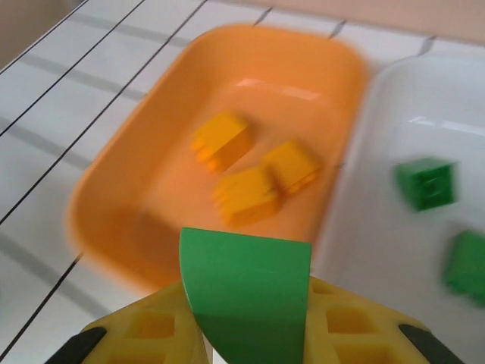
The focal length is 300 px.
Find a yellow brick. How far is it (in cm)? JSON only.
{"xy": [223, 139], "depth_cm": 25.2}
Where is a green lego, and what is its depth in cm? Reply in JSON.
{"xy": [425, 178], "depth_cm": 21.8}
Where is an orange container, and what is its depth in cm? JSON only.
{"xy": [297, 83], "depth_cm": 29.5}
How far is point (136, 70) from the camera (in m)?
0.372
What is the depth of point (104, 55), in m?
0.397
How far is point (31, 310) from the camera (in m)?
0.240
